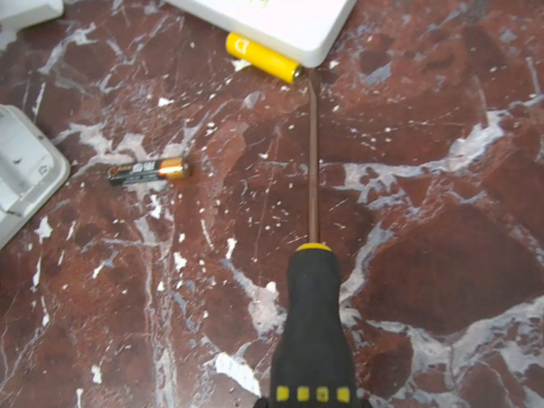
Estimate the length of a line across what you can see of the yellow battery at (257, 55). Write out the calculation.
Physical size ~ 4.4 cm
Edge pixels: (226, 40), (297, 75)
Size in pixels = sqrt((297 - 226)**2 + (75 - 40)**2) = 79 px
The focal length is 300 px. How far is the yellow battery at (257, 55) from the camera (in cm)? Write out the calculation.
Distance from the camera = focal length * physical size / size in pixels = 300 * 4.4 / 79 = 16.7 cm
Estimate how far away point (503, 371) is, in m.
0.14
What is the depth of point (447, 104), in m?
0.16
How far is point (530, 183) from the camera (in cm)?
14.7
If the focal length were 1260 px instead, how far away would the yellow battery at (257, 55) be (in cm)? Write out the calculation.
Distance from the camera = focal length * physical size / size in pixels = 1260 * 4.4 / 79 = 70.2 cm
